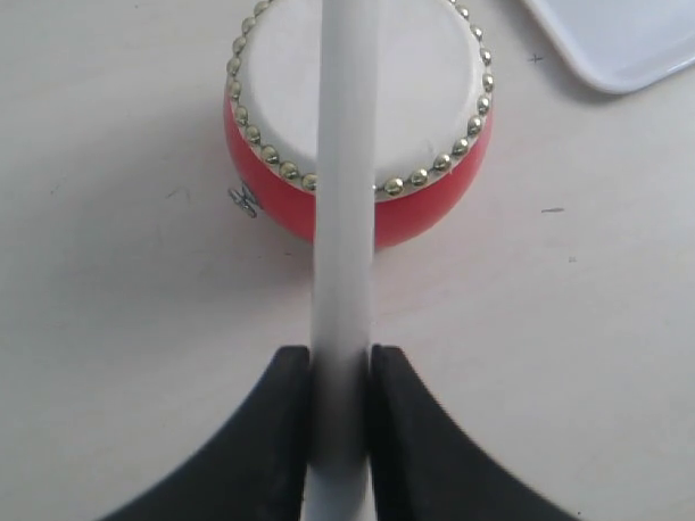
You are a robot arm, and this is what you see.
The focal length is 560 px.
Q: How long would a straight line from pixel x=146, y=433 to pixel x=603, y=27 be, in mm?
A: 389 mm
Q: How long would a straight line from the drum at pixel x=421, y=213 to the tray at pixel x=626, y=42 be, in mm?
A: 220 mm
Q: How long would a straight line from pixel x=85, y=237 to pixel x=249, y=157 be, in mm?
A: 148 mm
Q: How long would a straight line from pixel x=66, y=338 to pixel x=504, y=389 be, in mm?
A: 258 mm
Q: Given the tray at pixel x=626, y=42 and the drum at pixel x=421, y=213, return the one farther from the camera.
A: the tray
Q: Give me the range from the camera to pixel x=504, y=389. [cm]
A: 32.7 cm
